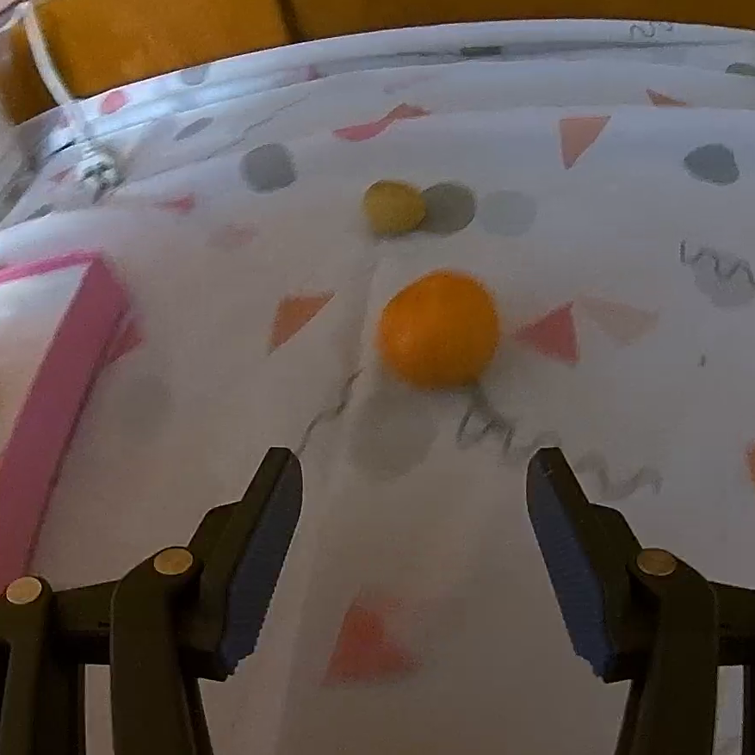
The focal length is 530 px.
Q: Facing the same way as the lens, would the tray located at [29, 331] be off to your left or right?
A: left
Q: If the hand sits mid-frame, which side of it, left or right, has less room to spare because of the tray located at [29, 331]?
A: left
